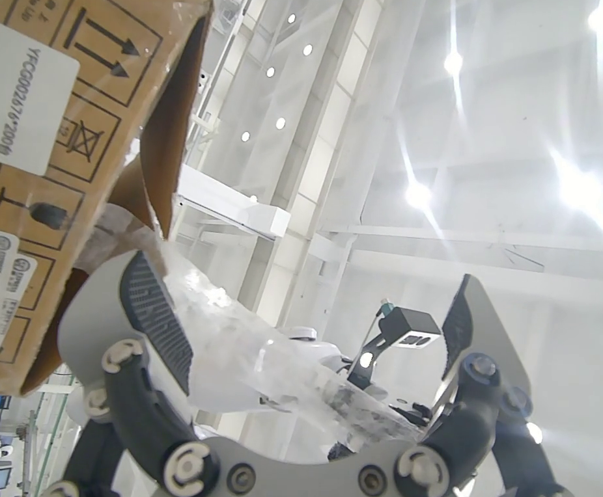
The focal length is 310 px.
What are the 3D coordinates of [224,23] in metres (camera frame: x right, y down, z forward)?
(-1.423, -4.169, 5.779)

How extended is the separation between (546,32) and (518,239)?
9.308 ft

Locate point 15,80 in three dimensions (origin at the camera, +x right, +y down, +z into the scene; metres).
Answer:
(-0.105, -0.062, 0.111)

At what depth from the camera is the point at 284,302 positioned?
618.9 cm

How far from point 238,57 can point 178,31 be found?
7.33m

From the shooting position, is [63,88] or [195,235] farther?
[195,235]

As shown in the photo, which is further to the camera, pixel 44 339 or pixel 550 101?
pixel 550 101

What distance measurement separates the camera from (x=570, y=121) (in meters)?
3.63

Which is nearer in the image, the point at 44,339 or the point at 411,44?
the point at 44,339

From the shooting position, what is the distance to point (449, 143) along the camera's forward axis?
4576 millimetres

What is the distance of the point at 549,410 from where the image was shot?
3.27m

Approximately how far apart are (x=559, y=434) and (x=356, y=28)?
6.76m

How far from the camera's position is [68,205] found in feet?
0.47

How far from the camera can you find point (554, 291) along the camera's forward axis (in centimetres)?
357.7

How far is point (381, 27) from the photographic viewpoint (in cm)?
577.7

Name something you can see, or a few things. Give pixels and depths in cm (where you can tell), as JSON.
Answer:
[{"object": "box", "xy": [10, 111], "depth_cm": 11.5}, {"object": "clear plastic bag", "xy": [244, 348]}]

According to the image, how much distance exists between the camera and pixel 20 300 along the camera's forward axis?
154mm

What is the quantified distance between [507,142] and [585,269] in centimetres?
189.2
